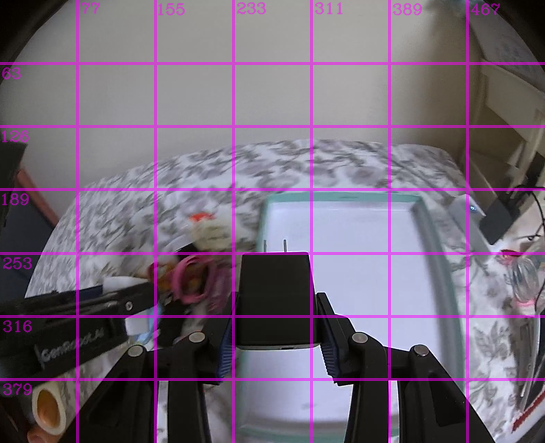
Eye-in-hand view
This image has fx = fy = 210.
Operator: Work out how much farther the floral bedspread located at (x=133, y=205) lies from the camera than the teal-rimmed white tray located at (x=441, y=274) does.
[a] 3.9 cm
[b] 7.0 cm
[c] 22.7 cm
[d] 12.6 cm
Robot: c
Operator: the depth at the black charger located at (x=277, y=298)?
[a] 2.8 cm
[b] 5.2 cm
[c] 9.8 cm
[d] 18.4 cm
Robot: c
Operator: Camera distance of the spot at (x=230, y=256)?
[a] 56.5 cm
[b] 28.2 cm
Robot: b
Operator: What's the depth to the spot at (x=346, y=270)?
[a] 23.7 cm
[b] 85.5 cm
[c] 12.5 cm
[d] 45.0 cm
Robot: a
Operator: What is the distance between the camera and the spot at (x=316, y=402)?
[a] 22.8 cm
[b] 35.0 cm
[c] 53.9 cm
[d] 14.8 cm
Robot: d
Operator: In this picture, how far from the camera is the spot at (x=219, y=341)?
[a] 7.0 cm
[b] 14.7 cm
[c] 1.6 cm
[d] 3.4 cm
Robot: a
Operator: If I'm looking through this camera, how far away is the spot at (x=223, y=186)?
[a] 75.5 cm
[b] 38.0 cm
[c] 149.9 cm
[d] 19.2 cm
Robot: b
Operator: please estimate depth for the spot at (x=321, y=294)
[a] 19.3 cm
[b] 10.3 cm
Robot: b
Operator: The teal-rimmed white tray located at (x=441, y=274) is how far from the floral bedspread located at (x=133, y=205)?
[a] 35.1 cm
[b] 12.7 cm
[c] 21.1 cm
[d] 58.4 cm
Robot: d
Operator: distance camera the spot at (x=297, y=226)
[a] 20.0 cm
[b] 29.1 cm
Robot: b
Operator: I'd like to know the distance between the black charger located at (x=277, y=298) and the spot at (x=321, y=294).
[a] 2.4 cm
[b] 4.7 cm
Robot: a
